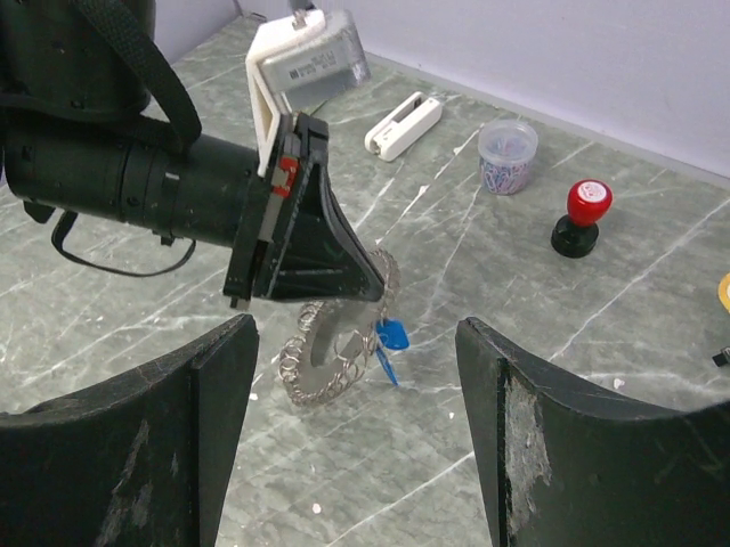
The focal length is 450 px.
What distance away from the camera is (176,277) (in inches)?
19.36

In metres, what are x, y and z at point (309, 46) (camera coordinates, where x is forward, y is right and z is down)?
(0.170, -0.024, -0.085)

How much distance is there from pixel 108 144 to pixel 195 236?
0.185 ft

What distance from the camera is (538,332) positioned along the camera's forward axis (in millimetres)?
404

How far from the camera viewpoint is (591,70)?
1.616ft

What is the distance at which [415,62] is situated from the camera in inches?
25.39

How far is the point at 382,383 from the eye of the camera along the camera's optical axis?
0.40 metres

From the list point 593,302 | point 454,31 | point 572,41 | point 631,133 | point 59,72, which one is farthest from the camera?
point 454,31

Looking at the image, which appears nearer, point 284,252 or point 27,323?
point 284,252

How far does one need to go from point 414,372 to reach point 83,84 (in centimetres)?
31.7

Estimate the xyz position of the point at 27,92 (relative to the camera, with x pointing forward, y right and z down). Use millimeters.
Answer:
(175, -136, -70)

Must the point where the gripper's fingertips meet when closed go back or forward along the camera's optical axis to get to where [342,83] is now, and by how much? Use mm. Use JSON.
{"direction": "forward", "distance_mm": 33}

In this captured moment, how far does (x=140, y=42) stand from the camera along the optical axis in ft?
0.56

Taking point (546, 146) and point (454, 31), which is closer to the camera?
point (546, 146)

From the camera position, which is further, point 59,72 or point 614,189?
point 614,189

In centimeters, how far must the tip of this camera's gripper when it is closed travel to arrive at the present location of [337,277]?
11.9

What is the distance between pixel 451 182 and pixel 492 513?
0.44m

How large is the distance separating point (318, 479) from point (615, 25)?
20.14 inches

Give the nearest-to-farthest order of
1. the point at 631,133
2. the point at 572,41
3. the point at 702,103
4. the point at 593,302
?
the point at 593,302 < the point at 702,103 < the point at 572,41 < the point at 631,133

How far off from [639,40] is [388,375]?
411mm

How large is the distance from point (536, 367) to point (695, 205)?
1.538 feet

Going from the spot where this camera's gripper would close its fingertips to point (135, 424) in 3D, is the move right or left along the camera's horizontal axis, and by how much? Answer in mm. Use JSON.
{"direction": "left", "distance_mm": 36}

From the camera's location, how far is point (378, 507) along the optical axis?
0.35 metres

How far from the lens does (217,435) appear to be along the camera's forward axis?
0.11m

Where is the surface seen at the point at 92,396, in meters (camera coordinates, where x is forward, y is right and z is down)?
(0.081, -0.051, 0.023)

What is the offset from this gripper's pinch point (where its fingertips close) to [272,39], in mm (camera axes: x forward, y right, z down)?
(25, -37, -108)

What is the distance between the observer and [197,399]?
0.10 metres
